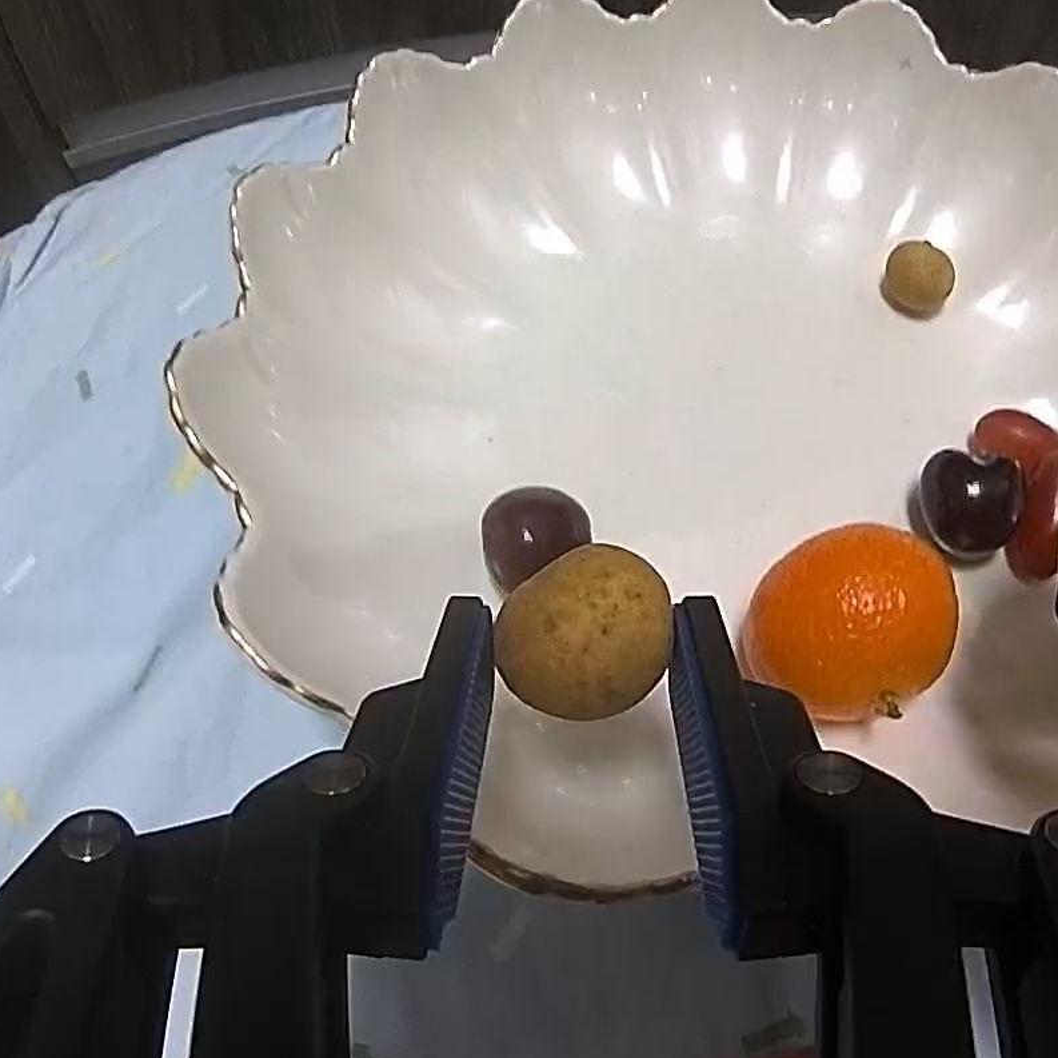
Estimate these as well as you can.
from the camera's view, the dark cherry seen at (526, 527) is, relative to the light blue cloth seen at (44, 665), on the right.
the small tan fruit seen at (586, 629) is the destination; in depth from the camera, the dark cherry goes closer
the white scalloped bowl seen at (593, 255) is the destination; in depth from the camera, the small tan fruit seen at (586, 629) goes farther
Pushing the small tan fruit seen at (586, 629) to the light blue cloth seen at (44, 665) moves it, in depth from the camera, farther
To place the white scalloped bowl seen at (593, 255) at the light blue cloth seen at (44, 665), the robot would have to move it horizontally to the left in the image.
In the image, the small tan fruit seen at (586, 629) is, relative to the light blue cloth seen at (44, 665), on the right.
